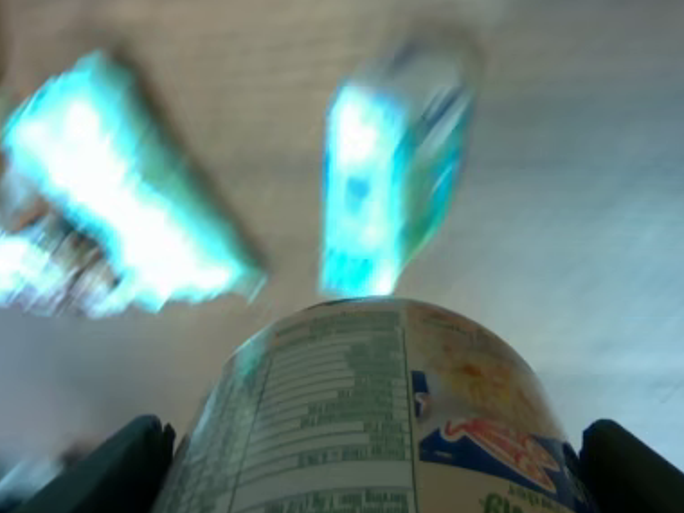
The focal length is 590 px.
Is point (618, 198) nearer than 15 cm to the camera or not? Yes or no? Answer: no
Is point (198, 224) less than 20 cm from the camera? Yes or no? Answer: no
Estimate the distance that separates point (198, 224) and point (366, 258). Answer: 11.3 cm
Of the two, point (625, 31) and point (242, 125), which is closest to the camera? Answer: point (625, 31)
So how far away from us is point (51, 269) in this picture? Answer: 31.4 cm
Looking at this photo, what's the depth of point (373, 398)? Answer: 7.3 cm
Now find how far point (625, 31) is from point (51, 269). Answer: 28.8 cm
Roughly how far is point (242, 125) from point (618, 198) in the actual scene? Answer: 14.9 cm
